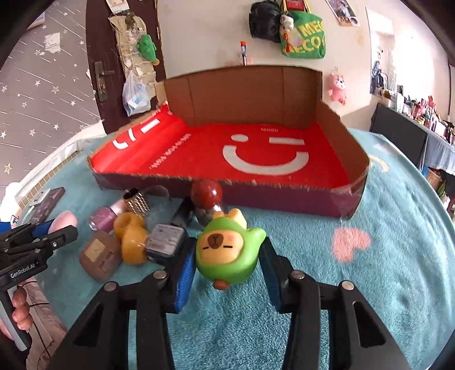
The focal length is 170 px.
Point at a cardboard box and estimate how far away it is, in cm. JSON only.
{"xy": [297, 159], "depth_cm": 24.3}
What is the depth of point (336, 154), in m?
0.190
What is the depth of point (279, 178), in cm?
21.2
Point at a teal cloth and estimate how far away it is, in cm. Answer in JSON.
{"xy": [247, 319], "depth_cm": 10.0}
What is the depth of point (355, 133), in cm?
34.8
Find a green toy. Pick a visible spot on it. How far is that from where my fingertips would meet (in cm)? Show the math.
Where the fingertips would meet: at (229, 245), depth ≈ 12.9 cm
Green toy: at (228, 247), depth ≈ 9.4 cm
Forward = object depth - fingertip depth = 9.4 - 12.9 = -3.5 cm
Right of the fingertips ≈ -0.1 cm
Down from the fingertips ≈ -0.9 cm
Straight-line distance = sqrt(forward^2 + right^2 + down^2) = sqrt((-3.5)^2 + (-0.1)^2 + (-0.9)^2) = 3.6 cm
